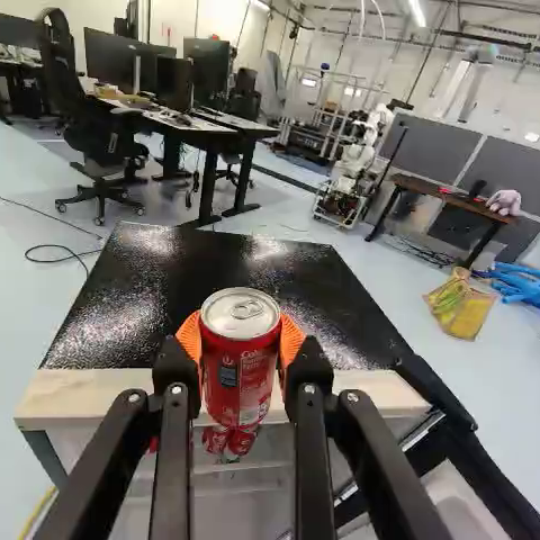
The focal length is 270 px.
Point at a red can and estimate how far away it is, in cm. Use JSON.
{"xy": [239, 315], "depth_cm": 18.0}
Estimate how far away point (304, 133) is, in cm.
562.9
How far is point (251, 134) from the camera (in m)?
1.98
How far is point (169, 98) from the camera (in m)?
2.10
